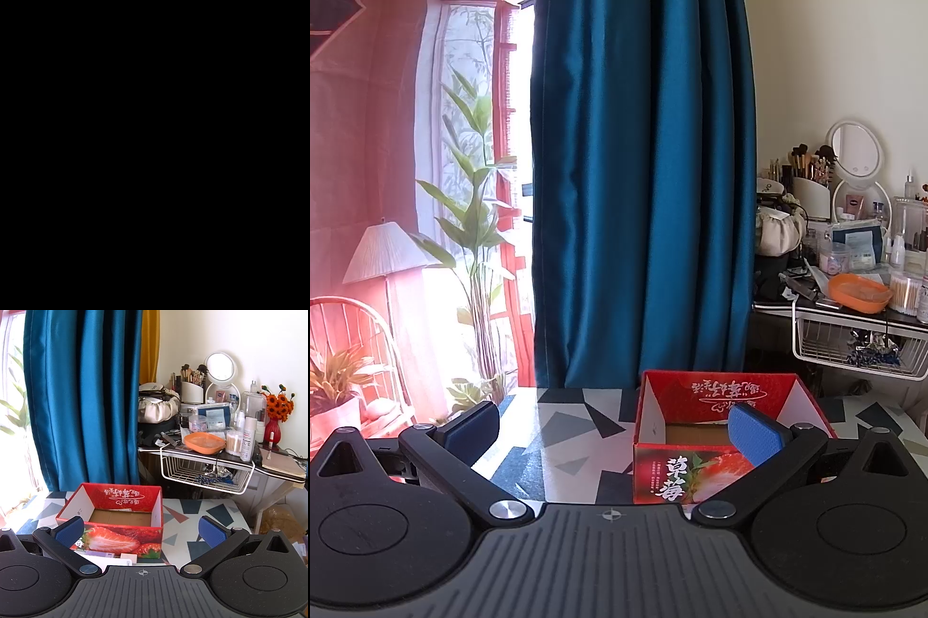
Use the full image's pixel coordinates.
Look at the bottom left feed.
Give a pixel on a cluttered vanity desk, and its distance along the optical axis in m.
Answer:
(232, 457), 0.603 m

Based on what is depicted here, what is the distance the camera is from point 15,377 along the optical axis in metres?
0.683

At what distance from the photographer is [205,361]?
87.2 cm

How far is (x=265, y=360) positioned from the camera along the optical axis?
79.0 cm

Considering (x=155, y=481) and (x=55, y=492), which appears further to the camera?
(x=155, y=481)

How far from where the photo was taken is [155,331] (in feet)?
2.421

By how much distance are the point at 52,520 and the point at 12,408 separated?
26.77 inches

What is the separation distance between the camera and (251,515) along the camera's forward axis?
1051 millimetres

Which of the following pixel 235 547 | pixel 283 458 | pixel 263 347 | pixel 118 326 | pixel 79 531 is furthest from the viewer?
pixel 263 347

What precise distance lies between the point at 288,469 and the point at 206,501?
398 mm

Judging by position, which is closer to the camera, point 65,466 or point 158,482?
point 65,466

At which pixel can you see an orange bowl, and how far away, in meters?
[204,443], 0.626 meters

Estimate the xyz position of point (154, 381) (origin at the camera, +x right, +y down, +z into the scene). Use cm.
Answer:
(0.5, -41.5, 82.8)

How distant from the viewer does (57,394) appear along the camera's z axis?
50.8 cm

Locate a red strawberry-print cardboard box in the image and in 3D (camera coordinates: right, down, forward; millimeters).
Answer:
[114, 537], at (-105, 198, 439)

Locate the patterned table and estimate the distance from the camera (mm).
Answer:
(180, 523), 628 mm

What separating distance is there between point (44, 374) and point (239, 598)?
2.361 feet

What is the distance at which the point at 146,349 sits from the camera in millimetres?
756

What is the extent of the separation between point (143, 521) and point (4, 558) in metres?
0.598

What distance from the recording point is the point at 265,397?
782 millimetres

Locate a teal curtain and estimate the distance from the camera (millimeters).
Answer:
(83, 400), 563 millimeters

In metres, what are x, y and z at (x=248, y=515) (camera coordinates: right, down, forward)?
(0.676, 0.352, 1.079)
